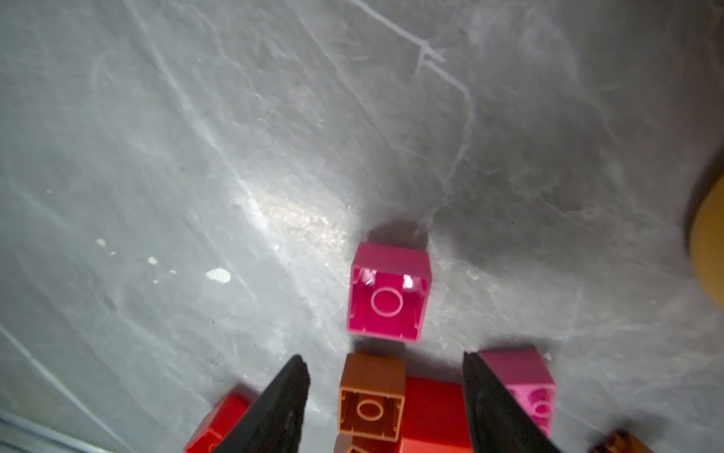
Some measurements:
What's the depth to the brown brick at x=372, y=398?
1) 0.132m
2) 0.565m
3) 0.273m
1)

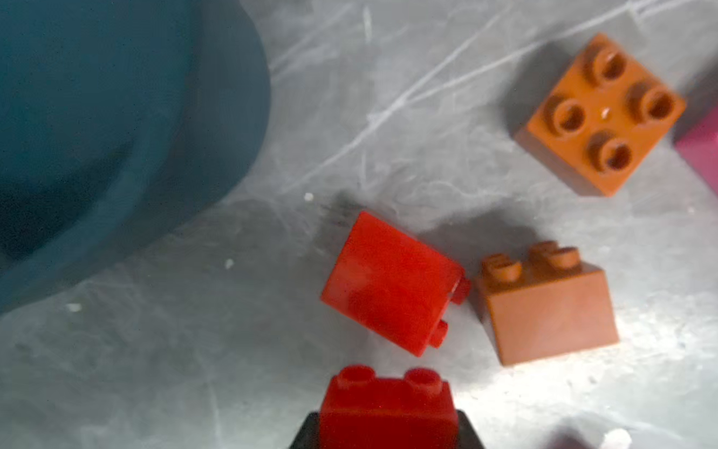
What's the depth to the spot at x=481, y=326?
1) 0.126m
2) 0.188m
1)

